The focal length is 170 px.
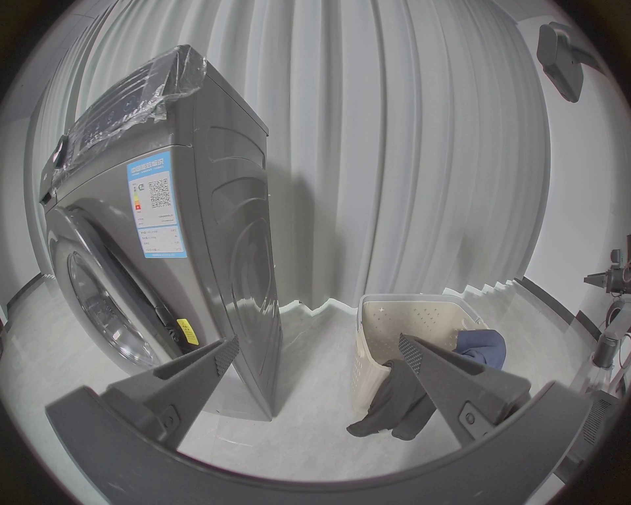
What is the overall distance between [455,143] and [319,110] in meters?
0.71

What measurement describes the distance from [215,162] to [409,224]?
31.27 inches

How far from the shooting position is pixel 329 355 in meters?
0.66

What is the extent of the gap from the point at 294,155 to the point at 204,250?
1.994 feet

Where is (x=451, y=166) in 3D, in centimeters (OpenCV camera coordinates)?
(66.3, -41.5, 63.8)

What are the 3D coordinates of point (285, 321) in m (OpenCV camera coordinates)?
(-0.153, 0.357, 0.842)

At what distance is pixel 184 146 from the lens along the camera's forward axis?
124 mm

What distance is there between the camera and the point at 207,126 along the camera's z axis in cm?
15.1

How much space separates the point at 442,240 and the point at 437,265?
15.2 cm

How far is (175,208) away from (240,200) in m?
0.15

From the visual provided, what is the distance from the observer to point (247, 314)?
310 millimetres

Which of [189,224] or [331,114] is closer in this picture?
[189,224]

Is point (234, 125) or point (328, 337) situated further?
point (328, 337)

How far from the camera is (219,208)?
0.21 meters

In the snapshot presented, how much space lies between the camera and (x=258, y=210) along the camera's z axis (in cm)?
38.9

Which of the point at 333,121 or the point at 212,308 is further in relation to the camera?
the point at 333,121

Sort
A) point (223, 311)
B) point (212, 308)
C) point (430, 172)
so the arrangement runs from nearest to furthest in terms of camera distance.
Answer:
point (212, 308) < point (223, 311) < point (430, 172)

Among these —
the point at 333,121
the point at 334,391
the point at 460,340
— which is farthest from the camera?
the point at 333,121

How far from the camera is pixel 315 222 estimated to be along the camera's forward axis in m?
0.69

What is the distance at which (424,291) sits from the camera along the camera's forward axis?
972 mm

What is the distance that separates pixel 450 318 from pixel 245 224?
0.68m

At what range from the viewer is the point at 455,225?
2.497ft

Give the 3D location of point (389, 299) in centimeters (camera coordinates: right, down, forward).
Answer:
(23.3, 15.0, 50.1)
